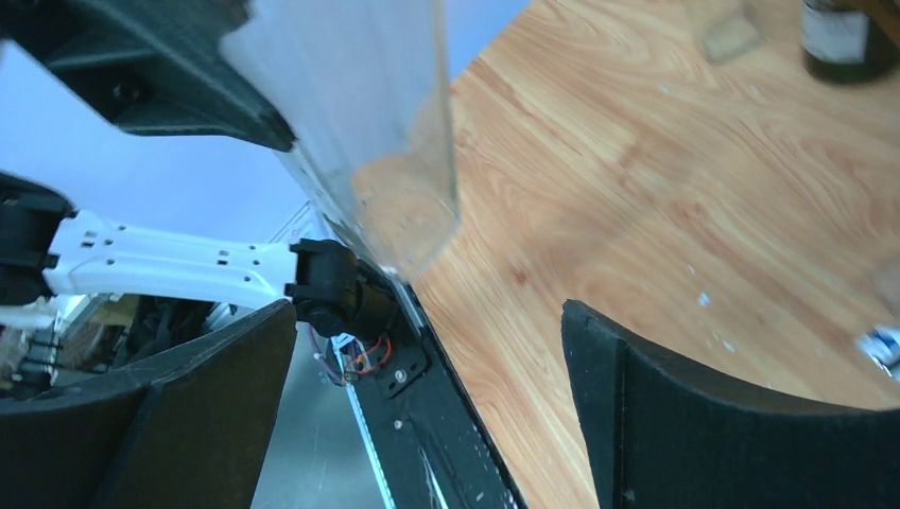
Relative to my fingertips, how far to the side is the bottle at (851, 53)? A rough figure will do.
right 12 inches
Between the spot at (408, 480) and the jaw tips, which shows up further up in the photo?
the jaw tips
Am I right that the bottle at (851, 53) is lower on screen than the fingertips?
no
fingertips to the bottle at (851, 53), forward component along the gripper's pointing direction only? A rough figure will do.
10 inches
